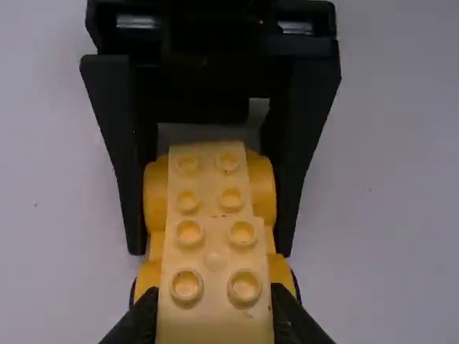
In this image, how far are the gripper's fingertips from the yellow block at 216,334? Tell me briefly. The yellow block at 216,334 lies roughly 1.2cm from the fingertips.
